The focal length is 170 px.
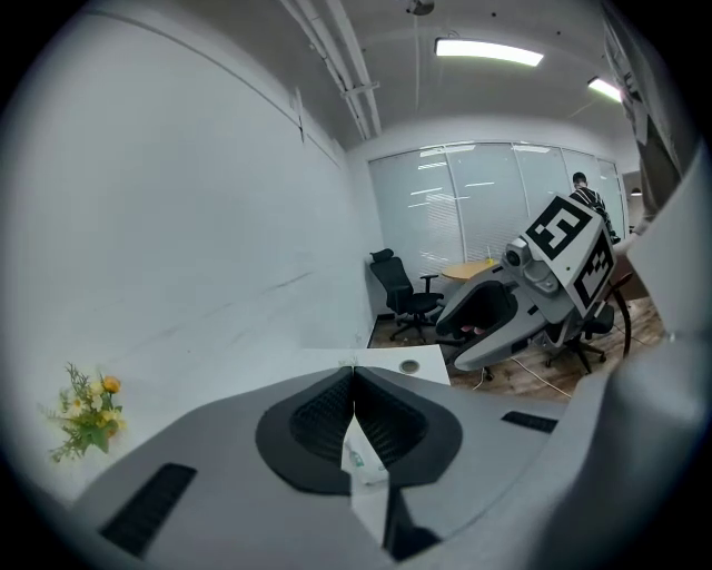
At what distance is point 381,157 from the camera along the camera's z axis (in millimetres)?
2007

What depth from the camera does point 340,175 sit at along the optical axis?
1.756m

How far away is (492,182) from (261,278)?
279.7 cm

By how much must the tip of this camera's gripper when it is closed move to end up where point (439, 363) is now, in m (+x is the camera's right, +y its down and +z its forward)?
(0.256, 0.189, 0.343)

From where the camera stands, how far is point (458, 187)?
1.825 m

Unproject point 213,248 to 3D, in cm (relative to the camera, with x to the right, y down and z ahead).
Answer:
(-40.6, -10.3, 39.7)

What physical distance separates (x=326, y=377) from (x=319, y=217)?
1175 mm

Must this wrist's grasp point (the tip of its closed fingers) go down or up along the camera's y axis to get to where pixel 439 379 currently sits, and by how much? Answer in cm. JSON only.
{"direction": "down", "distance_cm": 20.6}

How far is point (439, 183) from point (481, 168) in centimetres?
64.5

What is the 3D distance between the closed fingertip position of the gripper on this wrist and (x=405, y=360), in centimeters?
48.1

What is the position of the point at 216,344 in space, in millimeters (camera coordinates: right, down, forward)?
(-376, 165, 370)

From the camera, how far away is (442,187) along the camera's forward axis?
74.54 inches

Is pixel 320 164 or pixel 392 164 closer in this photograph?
pixel 320 164

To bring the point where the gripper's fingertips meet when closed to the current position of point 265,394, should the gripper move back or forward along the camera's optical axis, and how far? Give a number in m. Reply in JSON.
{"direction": "back", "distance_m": 0.048}

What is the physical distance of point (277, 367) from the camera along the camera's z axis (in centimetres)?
57.4

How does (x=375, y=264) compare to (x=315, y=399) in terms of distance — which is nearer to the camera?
(x=315, y=399)

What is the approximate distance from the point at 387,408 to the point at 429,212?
240.8cm

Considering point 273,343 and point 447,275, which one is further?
point 447,275

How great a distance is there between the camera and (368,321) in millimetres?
2052

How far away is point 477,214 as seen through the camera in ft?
5.974

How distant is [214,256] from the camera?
399mm

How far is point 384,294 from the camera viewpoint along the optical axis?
237.6 cm

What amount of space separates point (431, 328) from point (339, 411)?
2.129m

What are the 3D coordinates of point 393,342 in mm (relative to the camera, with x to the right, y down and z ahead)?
(464, 680, 1880)

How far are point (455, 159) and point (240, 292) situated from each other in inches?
107.79

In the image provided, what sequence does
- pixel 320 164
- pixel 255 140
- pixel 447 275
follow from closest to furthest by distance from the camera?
pixel 255 140
pixel 320 164
pixel 447 275

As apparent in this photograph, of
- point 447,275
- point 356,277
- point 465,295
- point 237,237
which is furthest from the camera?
point 356,277
